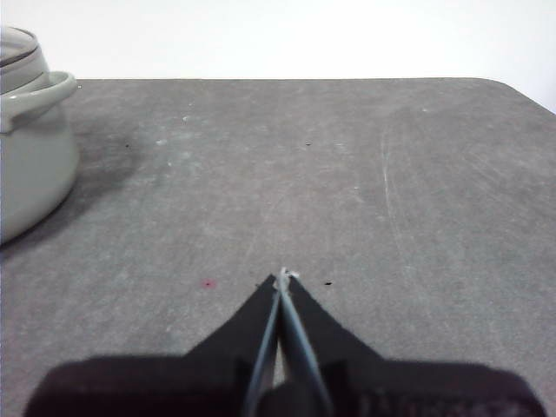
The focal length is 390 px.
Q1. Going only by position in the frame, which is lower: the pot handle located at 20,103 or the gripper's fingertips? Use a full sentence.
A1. In the frame, the gripper's fingertips appear lower than the pot handle located at 20,103.

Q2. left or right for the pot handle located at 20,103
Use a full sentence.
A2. Relative to the gripper, the pot handle located at 20,103 is on the left.

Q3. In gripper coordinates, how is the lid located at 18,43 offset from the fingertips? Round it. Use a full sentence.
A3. In the tool frame, the lid located at 18,43 is offset from the fingertips by 22 cm to the left, 8 cm up and 23 cm forward.

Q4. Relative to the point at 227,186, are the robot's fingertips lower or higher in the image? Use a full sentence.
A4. The robot's fingertips are lower in the image.

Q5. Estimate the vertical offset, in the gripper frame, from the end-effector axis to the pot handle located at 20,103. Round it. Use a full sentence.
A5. In the gripper's own frame, the pot handle located at 20,103's up/down displacement from the approach line is 4 cm up.

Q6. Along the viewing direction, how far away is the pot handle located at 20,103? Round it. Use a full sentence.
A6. The pot handle located at 20,103 sits 27 cm from the camera.

